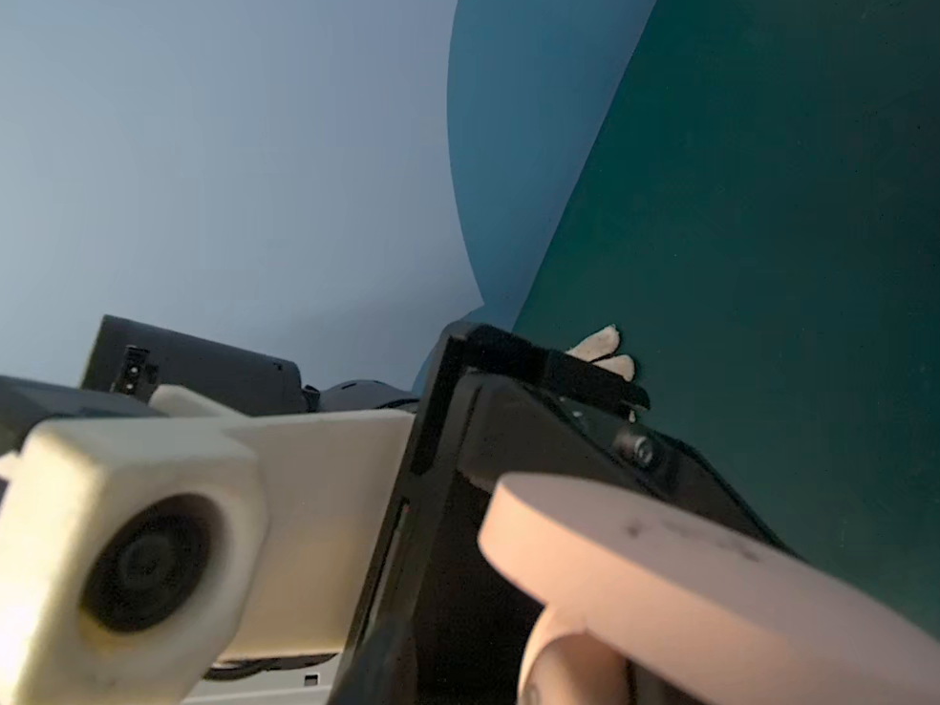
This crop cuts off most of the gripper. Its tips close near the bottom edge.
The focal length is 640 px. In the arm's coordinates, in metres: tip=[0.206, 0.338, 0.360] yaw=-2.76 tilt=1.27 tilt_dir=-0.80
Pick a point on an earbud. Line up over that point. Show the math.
Earbud: pixel (578, 698)
Going straight down, the gripper lands at: (531, 641)
Error right in the picture: about 0.008 m
Error up in the picture: about -0.007 m
Picture right, in the arm's axes = (cos(yaw), sin(yaw)) = (cos(-2.76), sin(-2.76)) = (-0.928, -0.372)
Picture up, in the arm's axes = (-sin(yaw), cos(yaw)) = (0.372, -0.928)
Move = error right * picture right + error up * picture up = 0.008 * (-0.928, -0.372) + (-0.007) * (0.372, -0.928) = (-0.010, 0.004) m
New position = tip + move = (0.206, 0.338) + (-0.010, 0.004) = (0.196, 0.342) m
Length of the move = sqrt((-0.010)^2 + 0.004^2) = 0.011 m
Lined up before moving (within 0.02 m)? 0.011 < 0.02, so yes
